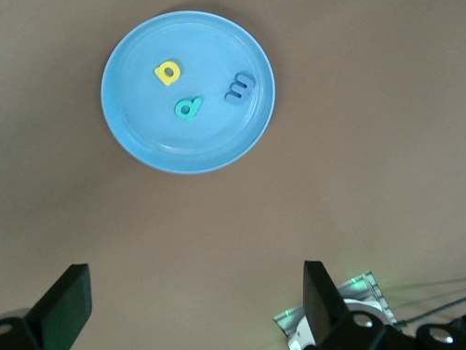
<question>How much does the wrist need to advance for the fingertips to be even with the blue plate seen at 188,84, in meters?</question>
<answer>Roughly 0.269m</answer>
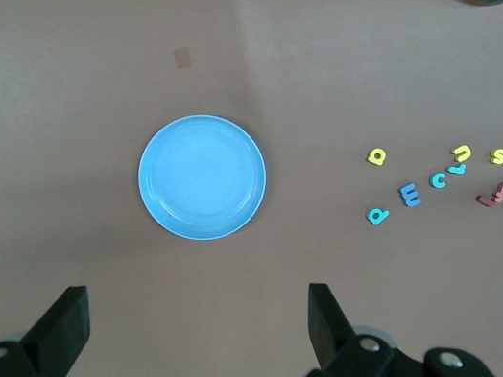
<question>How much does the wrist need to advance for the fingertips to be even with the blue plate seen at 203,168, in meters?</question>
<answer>Roughly 0.433m</answer>
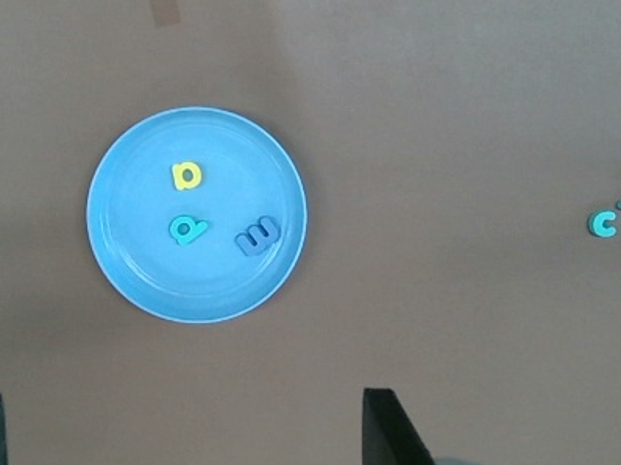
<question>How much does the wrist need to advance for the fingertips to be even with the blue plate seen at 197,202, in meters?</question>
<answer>Roughly 0.399m</answer>
